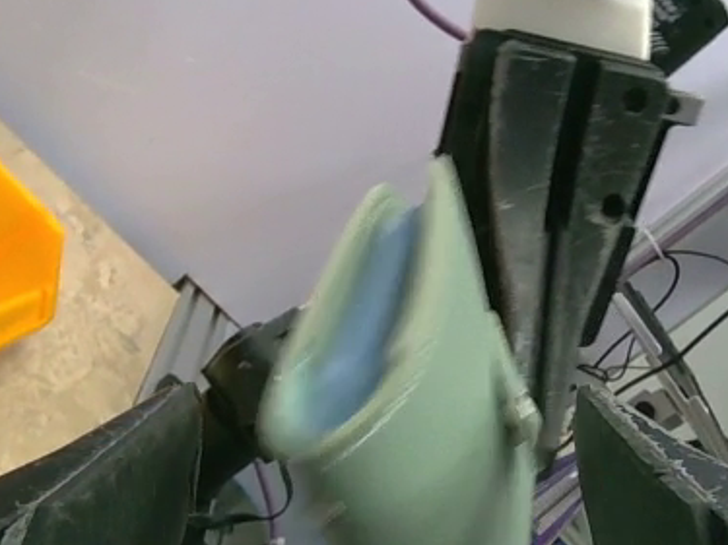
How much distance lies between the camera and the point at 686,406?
0.748 m

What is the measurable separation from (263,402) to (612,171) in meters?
0.335

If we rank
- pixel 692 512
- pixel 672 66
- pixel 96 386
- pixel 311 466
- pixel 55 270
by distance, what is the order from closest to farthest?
pixel 692 512 < pixel 311 466 < pixel 672 66 < pixel 55 270 < pixel 96 386

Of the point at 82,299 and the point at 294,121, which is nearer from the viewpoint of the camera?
the point at 82,299

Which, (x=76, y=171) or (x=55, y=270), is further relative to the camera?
(x=76, y=171)

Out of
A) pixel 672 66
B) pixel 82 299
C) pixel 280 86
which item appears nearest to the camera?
pixel 672 66

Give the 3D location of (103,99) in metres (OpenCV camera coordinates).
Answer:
(-0.251, -0.167, 0.754)

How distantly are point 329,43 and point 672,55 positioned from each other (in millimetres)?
500

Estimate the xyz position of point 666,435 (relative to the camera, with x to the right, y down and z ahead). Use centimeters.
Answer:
(4.7, 2.5, 11.3)

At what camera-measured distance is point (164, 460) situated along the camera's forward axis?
0.421ft

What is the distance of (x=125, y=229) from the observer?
0.802m

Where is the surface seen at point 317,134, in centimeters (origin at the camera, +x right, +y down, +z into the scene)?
(-4.7, -14.1, 78.1)

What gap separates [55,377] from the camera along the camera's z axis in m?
0.545

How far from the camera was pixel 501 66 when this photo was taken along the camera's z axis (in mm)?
220

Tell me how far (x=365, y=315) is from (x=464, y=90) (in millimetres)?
126

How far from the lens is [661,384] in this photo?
85.2 centimetres

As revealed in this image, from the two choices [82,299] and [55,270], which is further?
[82,299]

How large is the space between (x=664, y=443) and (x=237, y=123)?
0.707 m

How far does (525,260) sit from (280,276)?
0.636 metres

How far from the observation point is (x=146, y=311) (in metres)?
0.722

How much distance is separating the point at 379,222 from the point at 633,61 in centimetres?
12.8

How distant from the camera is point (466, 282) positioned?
0.440ft

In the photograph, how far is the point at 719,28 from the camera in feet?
0.960
